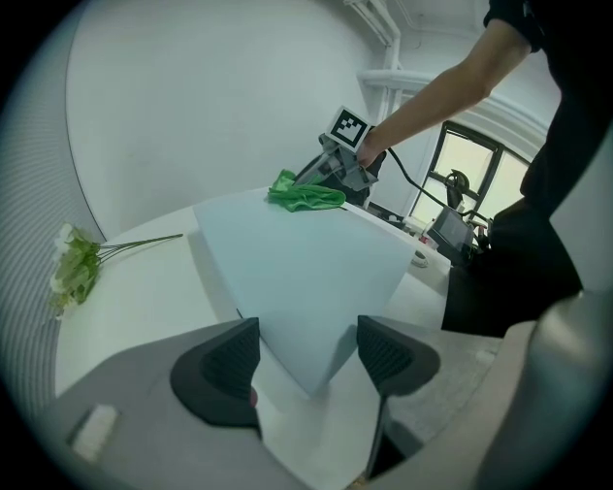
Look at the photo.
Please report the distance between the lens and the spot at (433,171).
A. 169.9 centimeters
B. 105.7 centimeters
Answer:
A
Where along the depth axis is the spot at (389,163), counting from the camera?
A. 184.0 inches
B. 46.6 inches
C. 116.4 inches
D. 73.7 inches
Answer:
D
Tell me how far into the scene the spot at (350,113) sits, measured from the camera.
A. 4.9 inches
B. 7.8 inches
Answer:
B
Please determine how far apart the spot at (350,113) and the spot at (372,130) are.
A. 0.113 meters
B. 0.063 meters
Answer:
B
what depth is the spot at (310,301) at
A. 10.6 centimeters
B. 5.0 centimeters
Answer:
A
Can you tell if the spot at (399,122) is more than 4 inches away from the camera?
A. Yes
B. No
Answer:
A
